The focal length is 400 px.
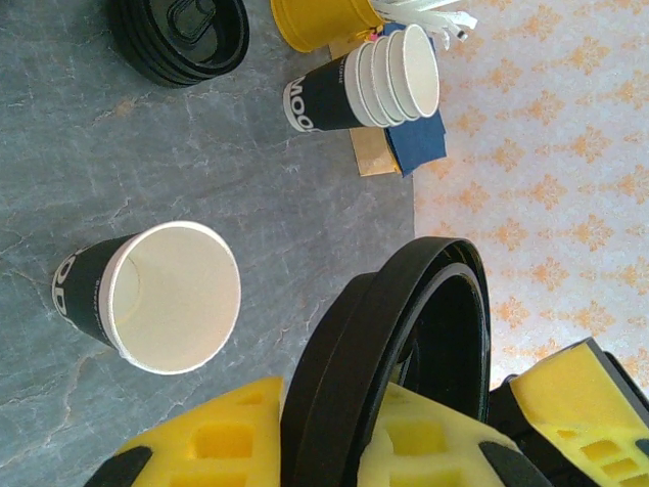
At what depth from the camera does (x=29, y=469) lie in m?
0.260

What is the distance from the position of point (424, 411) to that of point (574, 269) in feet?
2.363

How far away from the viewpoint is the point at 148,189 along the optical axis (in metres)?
0.332

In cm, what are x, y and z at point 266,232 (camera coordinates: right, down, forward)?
(-6.4, -1.2, 44.3)

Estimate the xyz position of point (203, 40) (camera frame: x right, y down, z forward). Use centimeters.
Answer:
(-9.7, -16.3, 31.9)

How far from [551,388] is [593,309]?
0.639 m

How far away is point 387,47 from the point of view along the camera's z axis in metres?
0.376

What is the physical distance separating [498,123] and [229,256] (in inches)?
25.28

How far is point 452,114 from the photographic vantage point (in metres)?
0.775

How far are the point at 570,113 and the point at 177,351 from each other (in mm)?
707

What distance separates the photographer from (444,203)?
2.595 feet

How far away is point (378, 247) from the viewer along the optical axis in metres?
0.653

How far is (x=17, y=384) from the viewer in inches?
10.05

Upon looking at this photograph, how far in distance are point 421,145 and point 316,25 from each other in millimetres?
259

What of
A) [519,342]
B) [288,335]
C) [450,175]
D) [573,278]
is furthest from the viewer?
[450,175]

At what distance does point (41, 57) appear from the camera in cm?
26.9

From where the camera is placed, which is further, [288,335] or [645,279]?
[645,279]

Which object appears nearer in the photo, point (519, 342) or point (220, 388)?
point (220, 388)

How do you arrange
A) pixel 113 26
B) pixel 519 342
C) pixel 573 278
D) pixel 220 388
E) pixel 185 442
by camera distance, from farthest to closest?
pixel 519 342 → pixel 573 278 → pixel 220 388 → pixel 113 26 → pixel 185 442

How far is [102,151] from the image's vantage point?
0.301 meters

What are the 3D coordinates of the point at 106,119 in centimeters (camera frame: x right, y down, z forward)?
(-16.7, -9.5, 30.4)

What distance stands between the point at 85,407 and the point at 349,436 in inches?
11.85

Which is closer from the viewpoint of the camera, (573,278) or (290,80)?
(290,80)
